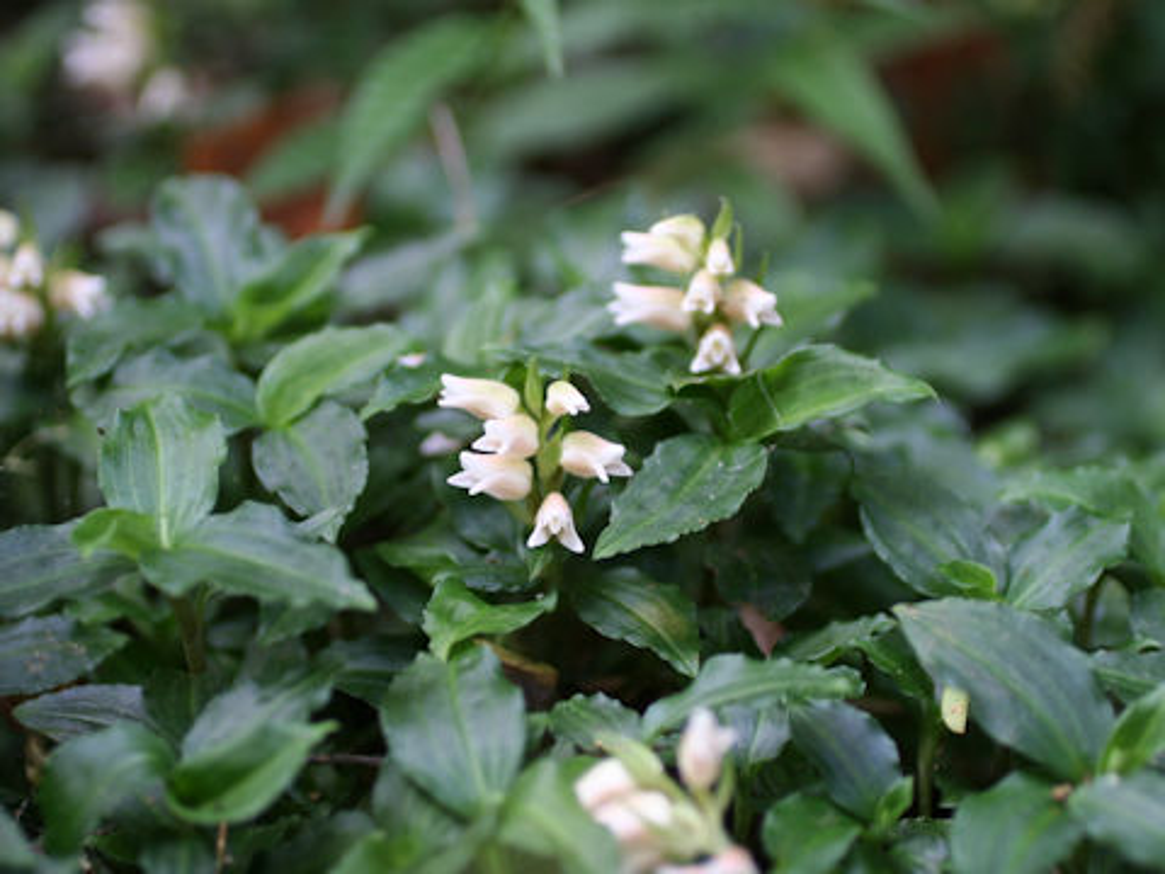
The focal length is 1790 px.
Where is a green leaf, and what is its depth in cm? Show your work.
Location: (258, 562)
Edge pixels: (146, 554), (362, 583)
Size in the image = √((362 - 146)² + (583 - 554)²) = 218 px
Physical size ≈ 3.2 cm
Depth = focal length · physical size / size in the image = 1790 · 3.2 / 218 = 26.3 cm
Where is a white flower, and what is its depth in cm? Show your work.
Location: (702, 748)
Edge pixels: (697, 787), (707, 710)
Size in the image = √((707 - 697)² + (787 - 710)²) = 78 px
Physical size ≈ 1.0 cm
Depth = focal length · physical size / size in the image = 1790 · 1.0 / 78 = 22.9 cm
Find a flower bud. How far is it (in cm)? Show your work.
Location: (493, 477)
Edge pixels: (450, 477), (532, 481)
Size in the image = √((532 - 450)² + (481 - 477)²) = 82 px
Physical size ≈ 1.3 cm
Depth = focal length · physical size / size in the image = 1790 · 1.3 / 82 = 28.4 cm
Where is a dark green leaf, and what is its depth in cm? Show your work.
Location: (1013, 678)
Edge pixels: (901, 605), (1100, 746)
Size in the image = √((1100 - 901)² + (746 - 605)²) = 244 px
Physical size ≈ 3.5 cm
Depth = focal length · physical size / size in the image = 1790 · 3.5 / 244 = 25.7 cm
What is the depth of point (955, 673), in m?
0.257
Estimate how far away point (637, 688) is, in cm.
30.5
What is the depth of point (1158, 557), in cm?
30.1
